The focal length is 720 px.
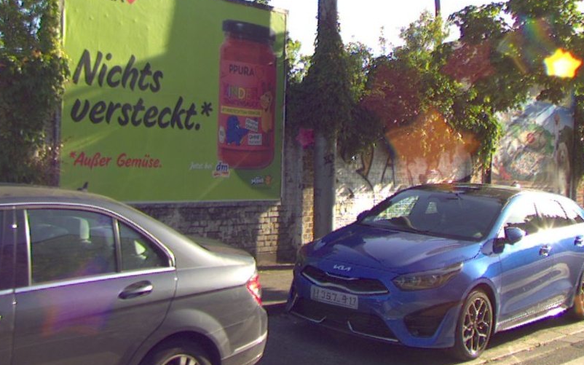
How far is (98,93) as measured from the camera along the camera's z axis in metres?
8.12

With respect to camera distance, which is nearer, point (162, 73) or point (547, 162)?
point (162, 73)

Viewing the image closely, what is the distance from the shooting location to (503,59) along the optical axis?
10782 mm

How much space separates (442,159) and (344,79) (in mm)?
3779

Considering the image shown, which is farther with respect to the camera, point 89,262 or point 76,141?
point 76,141

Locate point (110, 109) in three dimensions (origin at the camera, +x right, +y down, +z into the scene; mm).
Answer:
(-2118, -818, 8224)

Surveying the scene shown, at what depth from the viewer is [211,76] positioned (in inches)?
369

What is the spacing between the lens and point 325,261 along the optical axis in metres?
6.60

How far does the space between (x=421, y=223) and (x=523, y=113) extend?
29.3 ft

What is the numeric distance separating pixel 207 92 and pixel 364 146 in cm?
313

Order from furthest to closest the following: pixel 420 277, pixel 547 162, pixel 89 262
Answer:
pixel 547 162, pixel 420 277, pixel 89 262

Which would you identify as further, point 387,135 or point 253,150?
point 387,135

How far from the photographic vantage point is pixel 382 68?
41.5 feet

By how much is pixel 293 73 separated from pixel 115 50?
3.02 metres

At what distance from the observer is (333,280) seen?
6695 mm

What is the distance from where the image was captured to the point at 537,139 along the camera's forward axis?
15.9 metres

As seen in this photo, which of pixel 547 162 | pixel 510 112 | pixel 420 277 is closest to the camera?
pixel 420 277

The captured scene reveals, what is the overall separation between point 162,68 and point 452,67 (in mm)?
5313

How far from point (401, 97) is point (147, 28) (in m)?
5.06

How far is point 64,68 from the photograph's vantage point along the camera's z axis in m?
7.56

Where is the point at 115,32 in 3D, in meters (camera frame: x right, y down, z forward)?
(-2.06, -1.68, 8.24)

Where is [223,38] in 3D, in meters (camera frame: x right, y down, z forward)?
(-0.91, -1.83, 9.50)

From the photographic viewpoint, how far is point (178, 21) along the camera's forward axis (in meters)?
8.91
